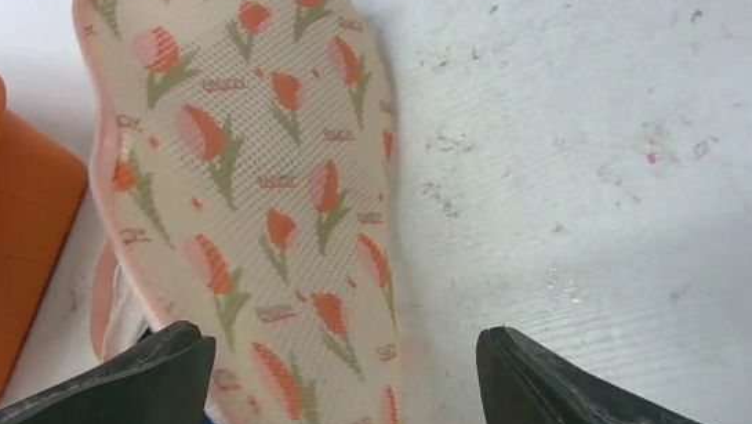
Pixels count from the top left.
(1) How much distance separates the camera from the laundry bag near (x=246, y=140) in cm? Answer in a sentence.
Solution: That's 27.2 cm.
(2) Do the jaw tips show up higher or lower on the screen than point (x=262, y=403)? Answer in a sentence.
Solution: The jaw tips are higher in the photo.
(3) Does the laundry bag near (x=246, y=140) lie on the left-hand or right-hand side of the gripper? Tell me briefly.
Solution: Left, as far as I can tell.
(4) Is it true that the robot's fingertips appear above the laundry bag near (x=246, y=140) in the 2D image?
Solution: No.
